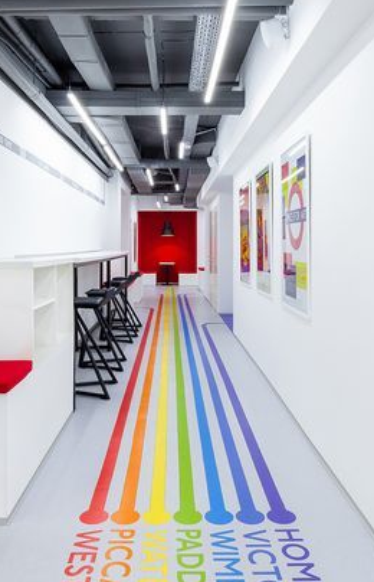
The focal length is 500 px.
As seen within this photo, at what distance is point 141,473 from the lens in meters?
3.48

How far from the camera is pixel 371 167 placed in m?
2.74

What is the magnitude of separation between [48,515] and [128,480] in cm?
61

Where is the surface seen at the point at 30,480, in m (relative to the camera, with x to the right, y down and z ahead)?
(-1.00, 1.20, 3.27)

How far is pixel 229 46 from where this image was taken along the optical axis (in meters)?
5.61

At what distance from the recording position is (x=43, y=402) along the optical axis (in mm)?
3568

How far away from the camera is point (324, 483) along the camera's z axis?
3.35 meters

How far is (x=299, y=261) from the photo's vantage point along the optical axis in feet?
13.9

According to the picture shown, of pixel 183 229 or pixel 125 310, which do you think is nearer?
pixel 125 310

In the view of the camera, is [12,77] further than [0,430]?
Yes

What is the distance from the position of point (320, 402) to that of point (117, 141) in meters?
6.71

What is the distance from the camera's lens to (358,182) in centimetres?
294

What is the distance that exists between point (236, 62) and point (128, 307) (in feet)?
15.3

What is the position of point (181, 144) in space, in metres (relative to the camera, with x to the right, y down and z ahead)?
(-0.10, -2.80, 9.44)

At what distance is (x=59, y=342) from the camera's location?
415 cm

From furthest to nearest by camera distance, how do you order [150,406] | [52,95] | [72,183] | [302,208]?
[72,183] > [52,95] > [150,406] > [302,208]

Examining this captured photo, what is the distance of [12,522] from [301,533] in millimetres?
1570

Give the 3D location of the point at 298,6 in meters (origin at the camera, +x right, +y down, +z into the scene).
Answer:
(0.77, -1.96, 3.38)

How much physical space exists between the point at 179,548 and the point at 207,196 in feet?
39.3

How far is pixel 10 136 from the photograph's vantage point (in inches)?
195

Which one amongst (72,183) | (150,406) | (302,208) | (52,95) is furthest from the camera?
(72,183)

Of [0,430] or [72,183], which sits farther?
[72,183]

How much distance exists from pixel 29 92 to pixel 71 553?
14.5 ft
